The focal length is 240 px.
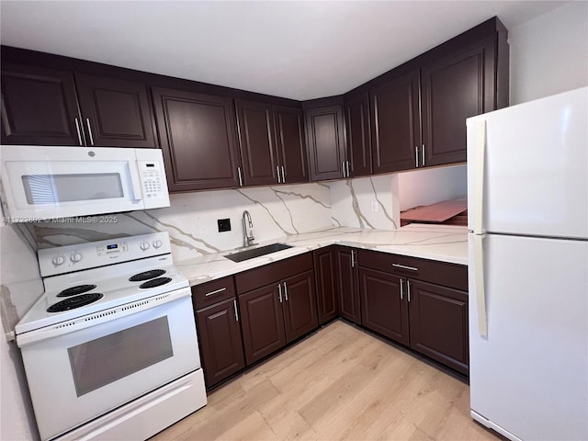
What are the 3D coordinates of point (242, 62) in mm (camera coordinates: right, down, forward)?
(-347, -1052, 1618)

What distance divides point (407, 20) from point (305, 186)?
168 centimetres

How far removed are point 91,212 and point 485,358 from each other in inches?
88.8

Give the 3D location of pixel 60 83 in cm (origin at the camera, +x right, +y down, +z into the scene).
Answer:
(-131, -77, 136)

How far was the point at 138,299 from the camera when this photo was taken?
1295mm

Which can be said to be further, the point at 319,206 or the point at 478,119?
the point at 319,206

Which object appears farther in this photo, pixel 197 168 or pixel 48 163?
pixel 197 168

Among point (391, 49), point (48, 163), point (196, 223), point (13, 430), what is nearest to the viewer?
point (13, 430)

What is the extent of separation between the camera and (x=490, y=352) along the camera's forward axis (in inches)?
48.1

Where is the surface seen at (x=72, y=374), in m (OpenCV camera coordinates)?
(-1.07, 0.74, 1.16)

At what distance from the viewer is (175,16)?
117cm

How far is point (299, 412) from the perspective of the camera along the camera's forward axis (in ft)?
4.95

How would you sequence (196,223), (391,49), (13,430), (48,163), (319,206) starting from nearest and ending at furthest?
1. (13,430)
2. (48,163)
3. (391,49)
4. (196,223)
5. (319,206)

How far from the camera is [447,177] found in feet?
14.4

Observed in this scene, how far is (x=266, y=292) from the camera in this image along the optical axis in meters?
1.90

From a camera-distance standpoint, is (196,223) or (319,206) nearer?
(196,223)

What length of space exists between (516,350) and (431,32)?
1.78 metres

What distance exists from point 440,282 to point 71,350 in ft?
6.80

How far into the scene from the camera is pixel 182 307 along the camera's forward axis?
1447 mm

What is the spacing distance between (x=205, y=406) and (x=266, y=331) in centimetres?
60

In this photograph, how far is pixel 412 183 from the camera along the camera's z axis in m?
3.53

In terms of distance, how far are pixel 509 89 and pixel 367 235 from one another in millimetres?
1413

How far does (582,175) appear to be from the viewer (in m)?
0.88
